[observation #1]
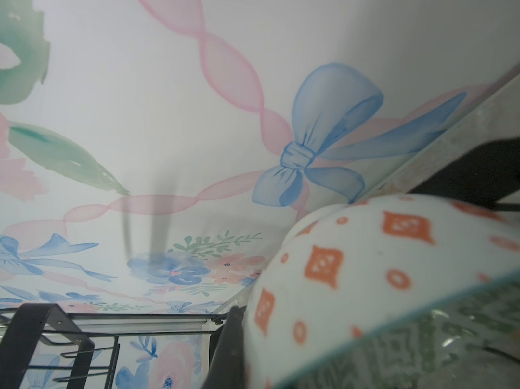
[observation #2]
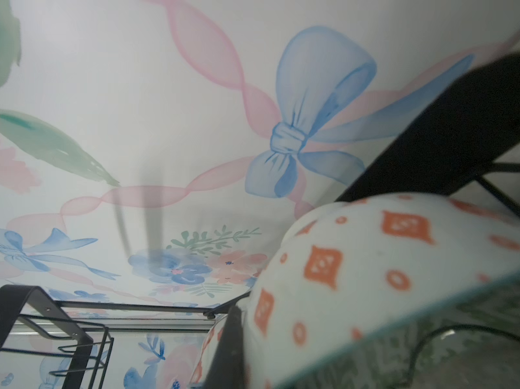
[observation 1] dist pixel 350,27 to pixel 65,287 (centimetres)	56.0
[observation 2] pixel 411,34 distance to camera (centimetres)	12.8
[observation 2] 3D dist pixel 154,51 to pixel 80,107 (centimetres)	7.1
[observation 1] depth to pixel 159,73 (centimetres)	12.8
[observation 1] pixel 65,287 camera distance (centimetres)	39.3
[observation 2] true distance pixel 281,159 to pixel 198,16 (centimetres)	11.3
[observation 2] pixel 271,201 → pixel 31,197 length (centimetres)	24.9
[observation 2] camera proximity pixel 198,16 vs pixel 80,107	pixel 198,16
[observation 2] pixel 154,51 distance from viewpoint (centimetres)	12.5
